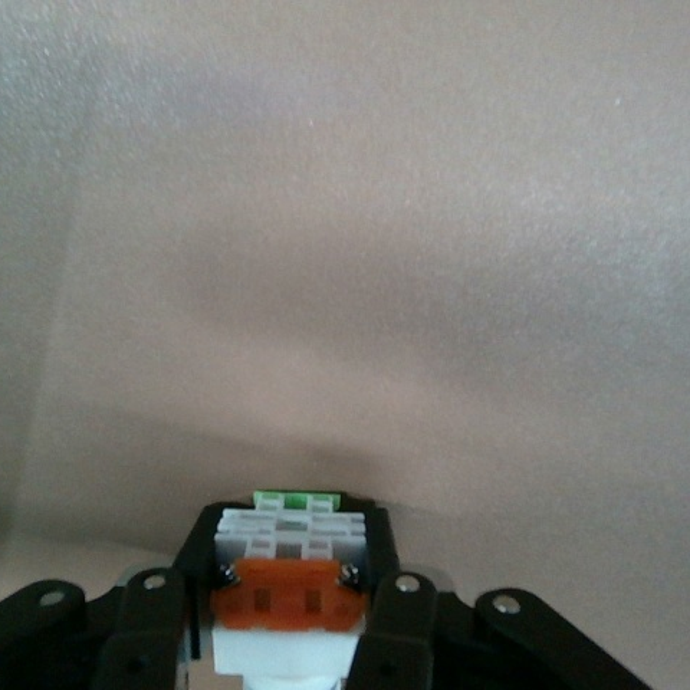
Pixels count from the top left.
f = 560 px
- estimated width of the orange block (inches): 0.6
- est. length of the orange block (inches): 1.4
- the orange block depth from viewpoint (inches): 4.9
